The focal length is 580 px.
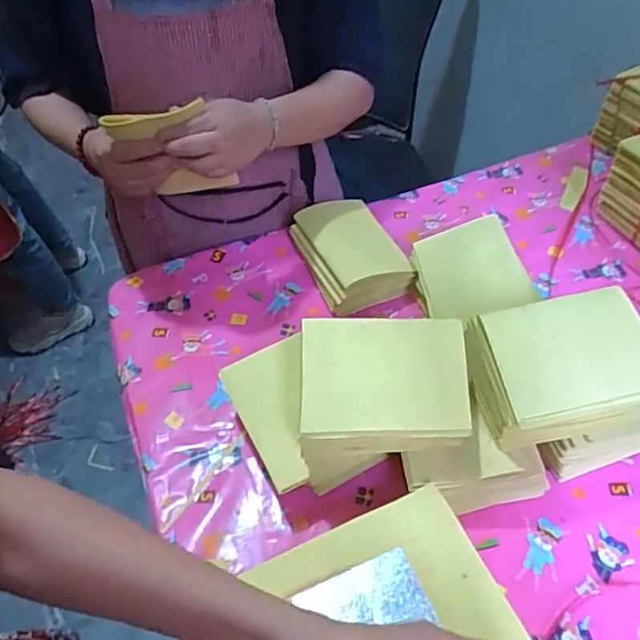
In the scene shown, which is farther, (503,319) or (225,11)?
(225,11)

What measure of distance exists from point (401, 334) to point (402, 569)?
220 mm

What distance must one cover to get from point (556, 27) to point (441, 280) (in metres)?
1.165

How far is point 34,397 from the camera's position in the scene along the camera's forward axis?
161.1 cm

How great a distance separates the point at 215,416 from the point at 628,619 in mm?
482

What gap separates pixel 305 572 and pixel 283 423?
0.159 metres

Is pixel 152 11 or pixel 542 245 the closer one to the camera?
pixel 152 11

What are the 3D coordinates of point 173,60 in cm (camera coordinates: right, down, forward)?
(-19.6, -34.8, 77.6)

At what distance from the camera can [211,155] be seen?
25.53 inches

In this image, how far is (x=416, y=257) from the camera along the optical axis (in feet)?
2.531

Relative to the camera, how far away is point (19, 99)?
79.9 cm

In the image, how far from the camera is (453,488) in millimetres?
582

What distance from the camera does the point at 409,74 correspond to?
61.15 inches

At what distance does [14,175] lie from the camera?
66.55 inches

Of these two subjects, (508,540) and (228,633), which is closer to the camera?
(228,633)

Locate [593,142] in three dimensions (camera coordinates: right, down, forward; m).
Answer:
(0.462, -0.301, 0.979)

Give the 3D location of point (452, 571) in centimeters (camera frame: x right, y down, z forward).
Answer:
(11.9, 22.5, 51.7)

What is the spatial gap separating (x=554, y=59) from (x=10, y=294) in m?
1.672

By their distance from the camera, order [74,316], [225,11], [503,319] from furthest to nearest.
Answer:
1. [74,316]
2. [225,11]
3. [503,319]

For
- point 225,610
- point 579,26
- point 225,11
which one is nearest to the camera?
point 225,610

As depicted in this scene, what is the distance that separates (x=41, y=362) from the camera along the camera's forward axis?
1.707m

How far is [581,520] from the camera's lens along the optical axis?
0.619 meters

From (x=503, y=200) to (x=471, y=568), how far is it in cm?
60.1
